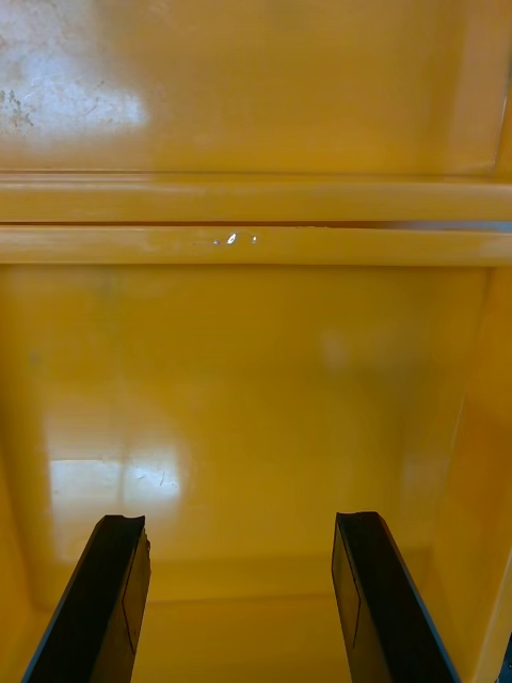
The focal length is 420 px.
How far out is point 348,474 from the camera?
0.957ft

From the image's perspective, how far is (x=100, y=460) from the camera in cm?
27.5

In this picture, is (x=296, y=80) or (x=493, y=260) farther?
(x=296, y=80)

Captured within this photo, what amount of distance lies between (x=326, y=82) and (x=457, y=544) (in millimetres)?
307

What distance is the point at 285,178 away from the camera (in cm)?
21.4

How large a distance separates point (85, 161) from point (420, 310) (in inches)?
8.12

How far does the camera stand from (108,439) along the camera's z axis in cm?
27.0

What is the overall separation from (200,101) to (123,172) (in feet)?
0.17

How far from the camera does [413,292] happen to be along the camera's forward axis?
0.818ft

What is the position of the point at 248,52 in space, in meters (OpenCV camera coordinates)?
(0.001, -0.135, 0.201)

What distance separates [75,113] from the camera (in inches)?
8.10

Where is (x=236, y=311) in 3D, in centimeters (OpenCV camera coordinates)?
(-0.6, -1.2, 24.6)

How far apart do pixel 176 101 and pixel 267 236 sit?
96 millimetres

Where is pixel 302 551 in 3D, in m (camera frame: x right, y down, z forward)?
(0.042, 0.165, 0.312)

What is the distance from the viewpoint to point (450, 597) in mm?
299

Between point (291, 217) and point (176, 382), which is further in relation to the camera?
point (176, 382)

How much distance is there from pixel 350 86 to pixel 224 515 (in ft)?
0.91

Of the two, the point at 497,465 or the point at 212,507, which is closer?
the point at 497,465

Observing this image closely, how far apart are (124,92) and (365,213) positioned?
134 millimetres

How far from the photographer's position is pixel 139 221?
164 millimetres

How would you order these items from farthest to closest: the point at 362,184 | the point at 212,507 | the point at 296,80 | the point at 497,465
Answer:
1. the point at 212,507
2. the point at 497,465
3. the point at 296,80
4. the point at 362,184

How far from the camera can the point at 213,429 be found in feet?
0.89

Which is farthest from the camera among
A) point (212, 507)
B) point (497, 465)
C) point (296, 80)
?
point (212, 507)
